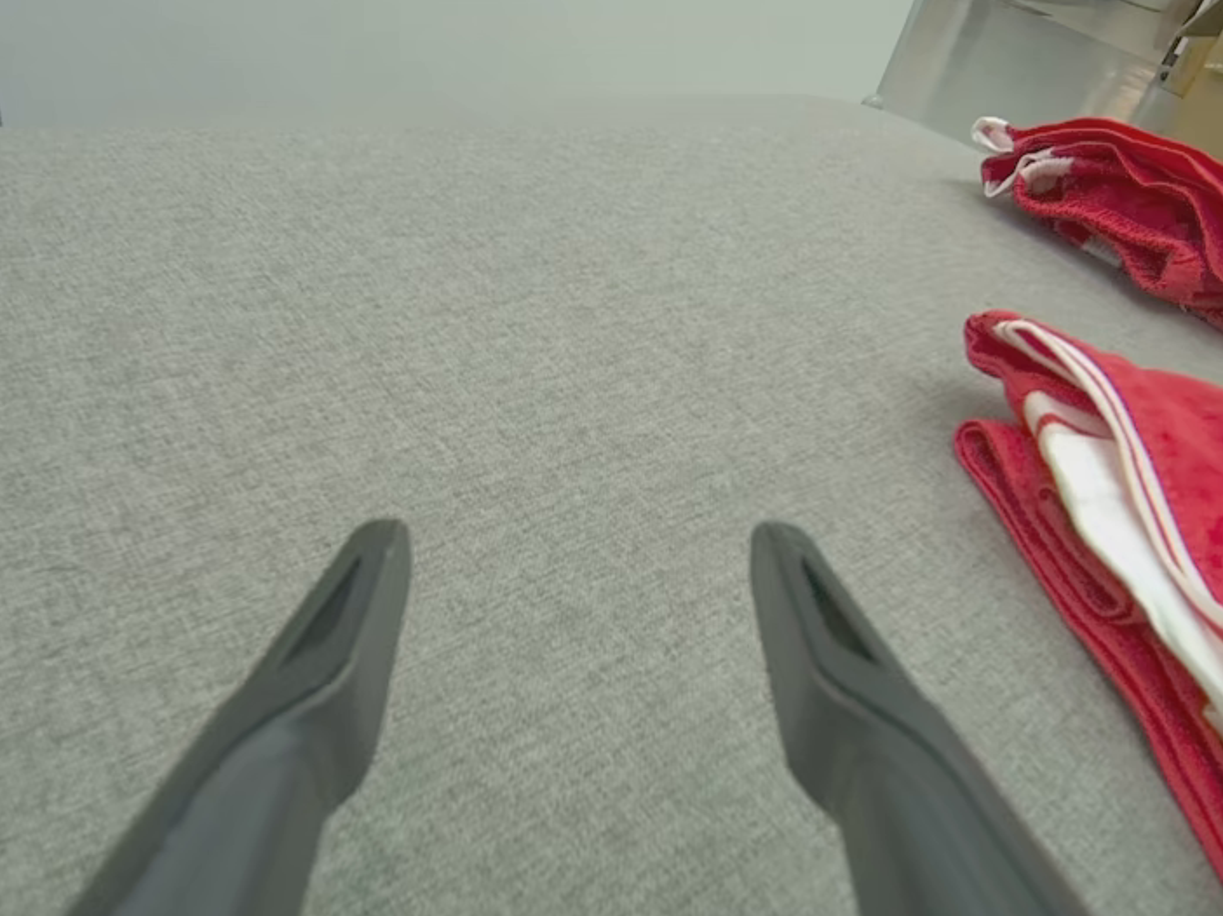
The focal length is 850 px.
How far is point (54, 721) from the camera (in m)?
0.124
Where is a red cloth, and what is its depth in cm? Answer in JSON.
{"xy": [1208, 229], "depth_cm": 32.5}
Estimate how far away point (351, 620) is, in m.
0.085
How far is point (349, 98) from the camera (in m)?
0.647
